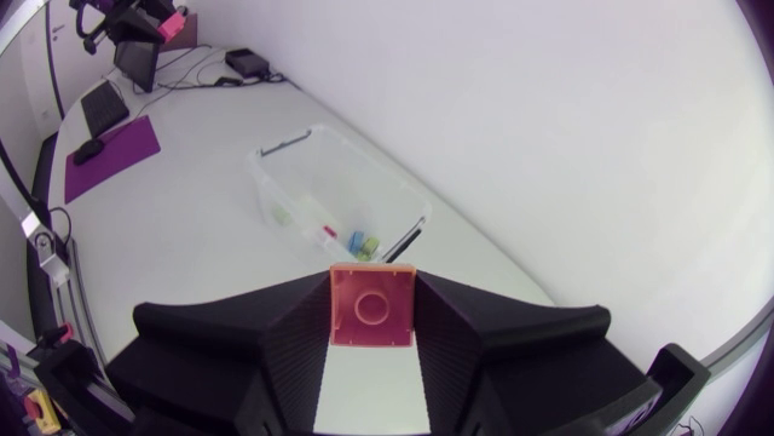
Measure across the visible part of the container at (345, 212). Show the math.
Physical size ≈ 22.4 cm
Edge pixels: (291, 249), (364, 154)
Size in the image = sqrt((364 - 291)^2 + (249 - 154)^2) = 120 px
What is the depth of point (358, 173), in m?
0.52
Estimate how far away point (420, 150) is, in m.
0.75
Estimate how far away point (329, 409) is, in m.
0.34
